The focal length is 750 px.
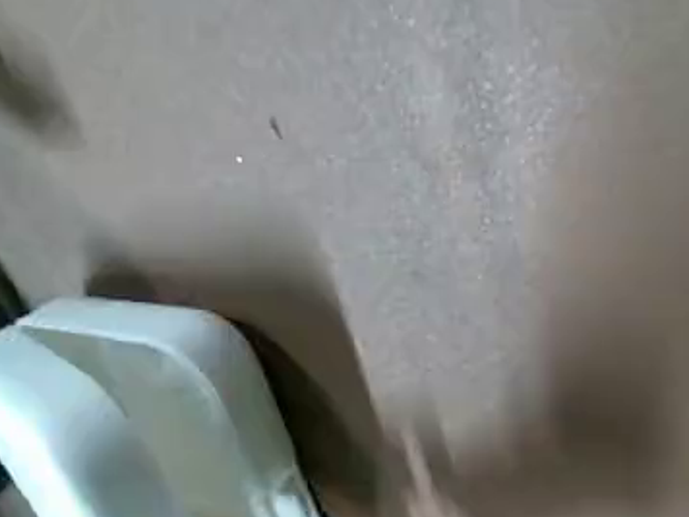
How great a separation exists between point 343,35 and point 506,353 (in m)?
0.059

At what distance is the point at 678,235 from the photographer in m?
0.100

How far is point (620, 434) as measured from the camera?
122 mm

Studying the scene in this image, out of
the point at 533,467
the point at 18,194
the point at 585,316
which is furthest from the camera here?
the point at 18,194

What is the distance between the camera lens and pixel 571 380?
0.123 metres

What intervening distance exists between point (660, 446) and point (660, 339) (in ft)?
0.070

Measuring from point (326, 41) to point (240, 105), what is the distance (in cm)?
2.4

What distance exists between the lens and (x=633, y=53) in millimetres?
93

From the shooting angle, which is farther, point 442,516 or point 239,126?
point 442,516

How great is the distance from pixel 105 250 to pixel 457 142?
10.6cm

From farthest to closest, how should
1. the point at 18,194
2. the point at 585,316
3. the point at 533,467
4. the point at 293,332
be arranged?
the point at 18,194, the point at 293,332, the point at 533,467, the point at 585,316

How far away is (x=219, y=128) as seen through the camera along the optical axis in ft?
0.469

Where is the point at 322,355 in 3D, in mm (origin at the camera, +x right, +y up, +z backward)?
(-5, -21, -158)

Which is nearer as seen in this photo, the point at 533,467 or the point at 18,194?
the point at 533,467

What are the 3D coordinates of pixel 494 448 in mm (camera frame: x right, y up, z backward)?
(29, -37, -142)

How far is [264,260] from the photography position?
0.154 m

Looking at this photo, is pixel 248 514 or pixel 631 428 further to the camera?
pixel 248 514

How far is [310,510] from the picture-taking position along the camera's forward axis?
6.97 inches

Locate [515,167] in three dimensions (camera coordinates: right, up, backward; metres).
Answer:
(0.025, 0.013, -0.110)

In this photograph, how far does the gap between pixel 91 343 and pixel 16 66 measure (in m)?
0.062

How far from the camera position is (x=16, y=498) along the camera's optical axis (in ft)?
1.104

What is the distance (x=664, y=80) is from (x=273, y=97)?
2.55 inches

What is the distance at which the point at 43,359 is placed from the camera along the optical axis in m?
0.171
